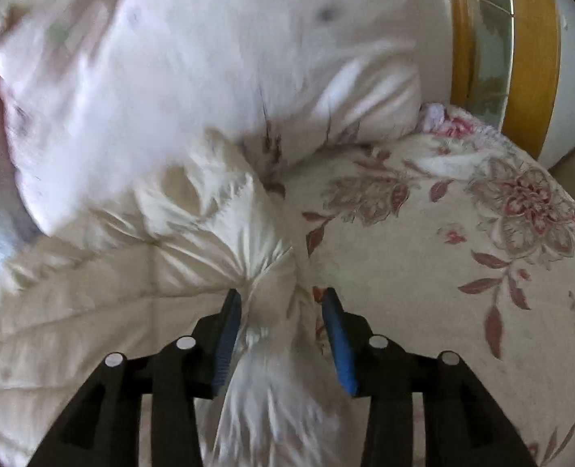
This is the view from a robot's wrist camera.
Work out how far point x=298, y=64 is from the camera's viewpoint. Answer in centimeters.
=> 16.3 cm
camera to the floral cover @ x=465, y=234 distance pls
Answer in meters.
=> 0.167 m
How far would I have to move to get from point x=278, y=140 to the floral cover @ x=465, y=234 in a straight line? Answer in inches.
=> 7.1 in
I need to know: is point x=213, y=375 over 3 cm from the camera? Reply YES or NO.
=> YES
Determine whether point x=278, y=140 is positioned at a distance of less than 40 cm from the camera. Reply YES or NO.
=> YES
